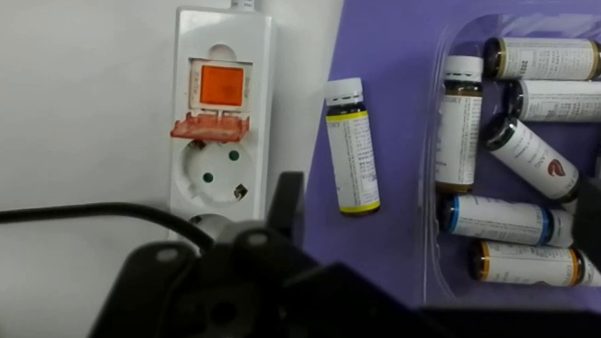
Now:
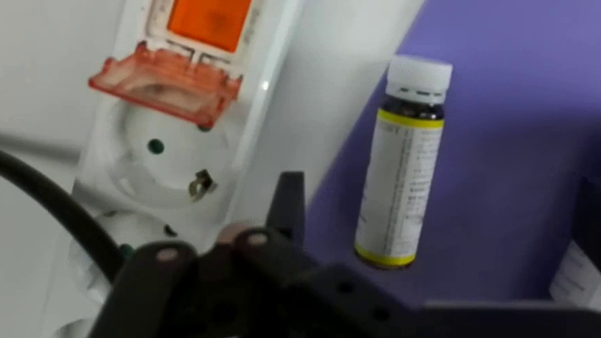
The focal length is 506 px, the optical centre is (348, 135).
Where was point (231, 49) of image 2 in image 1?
[238, 104]
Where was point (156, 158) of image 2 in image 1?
[210, 185]
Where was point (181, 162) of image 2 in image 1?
[225, 183]
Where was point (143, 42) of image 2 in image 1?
[188, 113]
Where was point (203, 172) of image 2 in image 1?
[240, 185]
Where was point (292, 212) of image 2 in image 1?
on the gripper
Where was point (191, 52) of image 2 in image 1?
[216, 111]
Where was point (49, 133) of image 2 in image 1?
[139, 196]
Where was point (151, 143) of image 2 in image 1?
[205, 176]
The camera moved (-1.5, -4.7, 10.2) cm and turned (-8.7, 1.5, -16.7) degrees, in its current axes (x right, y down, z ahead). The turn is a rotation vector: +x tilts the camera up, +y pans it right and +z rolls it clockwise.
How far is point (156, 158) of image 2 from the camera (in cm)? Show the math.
Same point in image 1: (210, 185)
Lens distortion: small
Corrected for the turn = (210, 185) rotated by (8.7, -1.5, 16.7) degrees = (198, 65)
Shift in y = 65 - 158 = -93 px
Pixels from centre = 65 - 135 = -70 px
Depth = (focal length * move down - pixels from centre * move ahead) / shift = (506 * (-4.7) - (-70) * 10.2) / (-93) = (-2378.2 - (-714)) / (-93) = -1664.2 / (-93) = 17.9 cm
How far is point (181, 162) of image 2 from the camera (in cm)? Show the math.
Same point in image 1: (225, 183)
Lens distortion: small
Corrected for the turn = (225, 183) rotated by (8.7, -1.5, 16.7) degrees = (213, 67)
Shift in y = 67 - 162 = -95 px
Pixels from centre = 67 - 135 = -68 px
Depth = (focal length * move down - pixels from centre * move ahead) / shift = (506 * (-4.7) - (-68) * 10.2) / (-95) = (-2378.2 - (-693.6)) / (-95) = -1684.6 / (-95) = 17.7 cm
